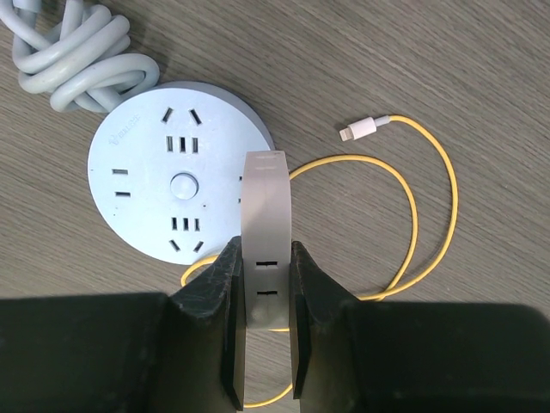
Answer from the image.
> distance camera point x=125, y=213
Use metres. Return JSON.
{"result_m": 0.182}
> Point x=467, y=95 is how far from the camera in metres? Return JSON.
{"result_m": 0.190}
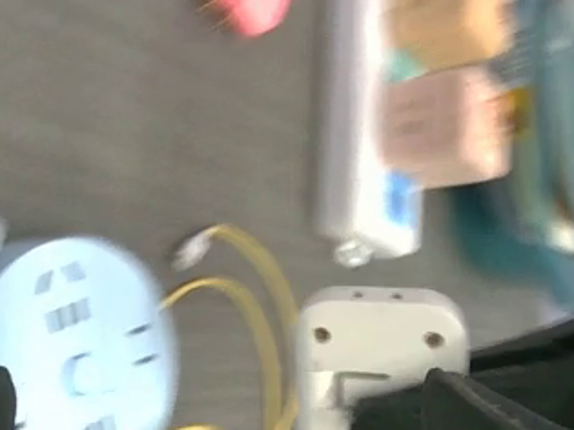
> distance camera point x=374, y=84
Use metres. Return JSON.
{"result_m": 0.458}
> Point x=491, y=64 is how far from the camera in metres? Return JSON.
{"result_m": 0.596}
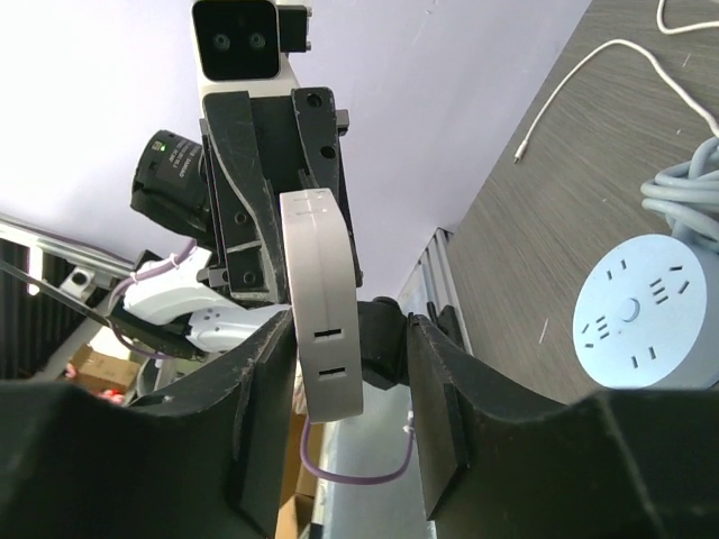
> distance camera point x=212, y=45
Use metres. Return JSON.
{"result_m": 0.223}
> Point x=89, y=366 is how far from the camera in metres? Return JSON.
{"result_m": 3.615}
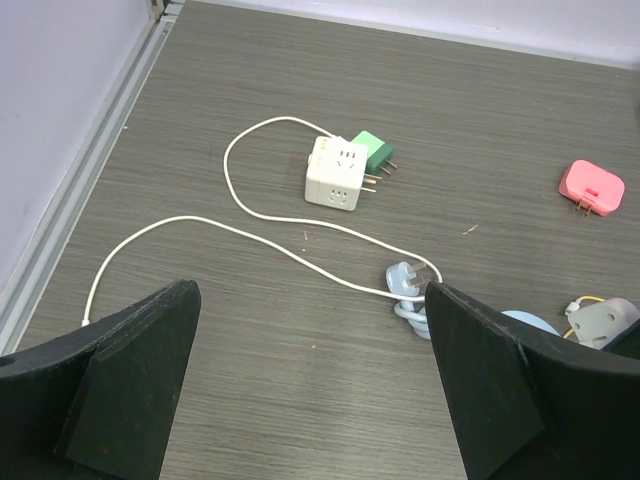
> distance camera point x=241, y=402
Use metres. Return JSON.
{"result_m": 0.347}
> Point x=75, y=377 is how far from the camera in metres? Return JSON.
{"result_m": 0.074}
